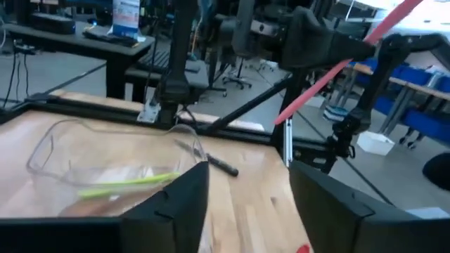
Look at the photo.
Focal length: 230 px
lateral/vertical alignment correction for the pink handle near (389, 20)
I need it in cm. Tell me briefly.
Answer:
Roughly 13.0 centimetres right and 7.7 centimetres up.
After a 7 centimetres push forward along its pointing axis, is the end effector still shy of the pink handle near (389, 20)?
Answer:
yep
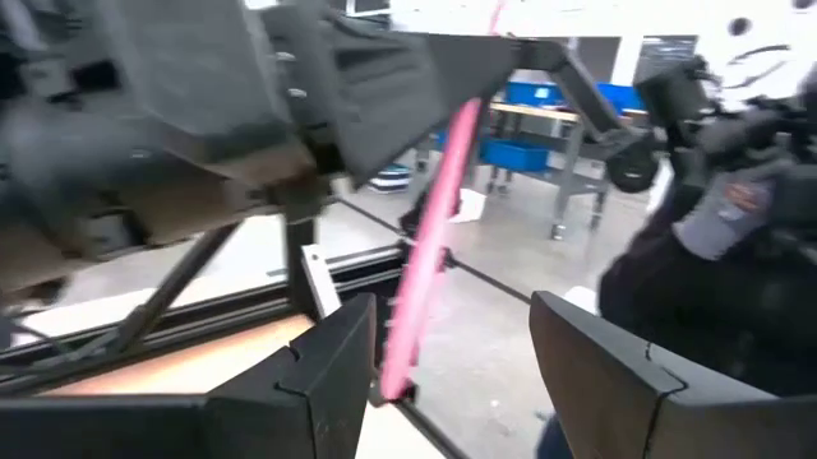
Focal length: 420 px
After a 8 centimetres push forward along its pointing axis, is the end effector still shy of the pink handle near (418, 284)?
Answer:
nope
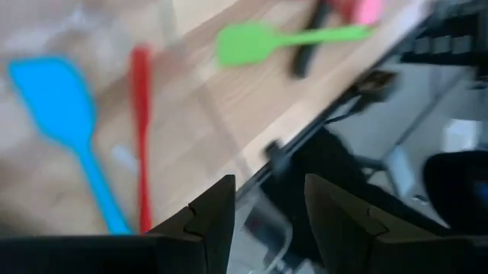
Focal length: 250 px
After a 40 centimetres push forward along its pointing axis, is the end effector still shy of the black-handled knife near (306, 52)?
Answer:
nope
